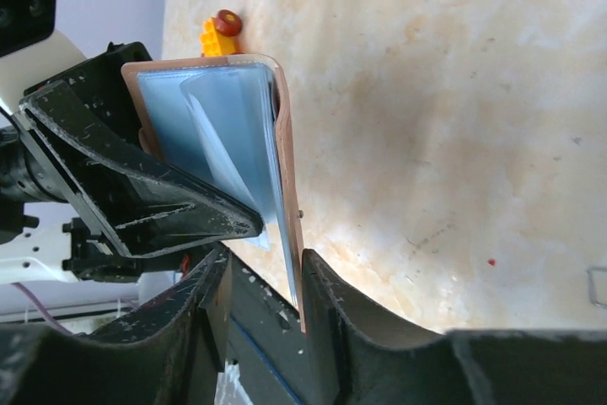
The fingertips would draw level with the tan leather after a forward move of 8.3 centimetres.
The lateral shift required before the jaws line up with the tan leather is 6.4 centimetres to the left.
